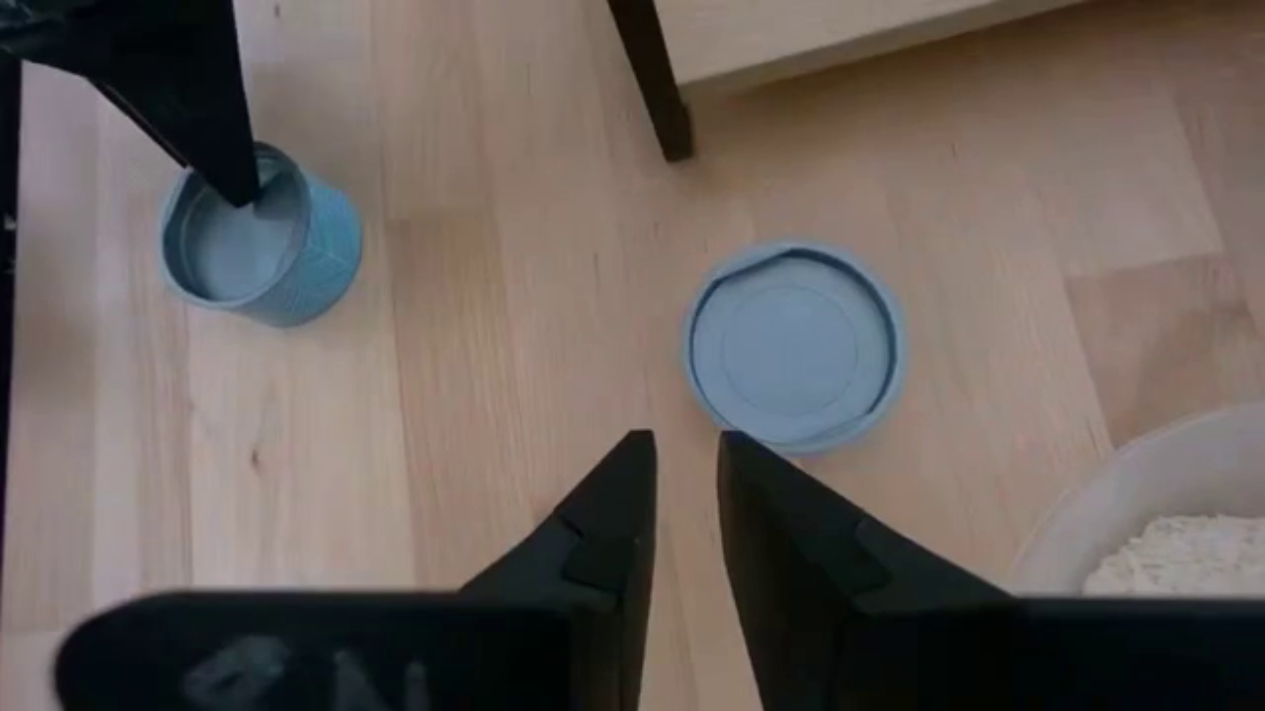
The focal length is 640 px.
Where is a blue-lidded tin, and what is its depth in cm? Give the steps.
Position in the image: (261, 259)
Opposite edges: (241, 312), (284, 156)
Apparent span = √((284 − 241)² + (312 − 156)²) = 162 px
True span ≈ 5.8 cm
Distance from the camera = focal length × true span ÷ apparent span = 640 × 5.8 ÷ 162 = 22.9 cm
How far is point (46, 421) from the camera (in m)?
0.268
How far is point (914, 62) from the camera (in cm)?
22.3
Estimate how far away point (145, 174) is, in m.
0.279
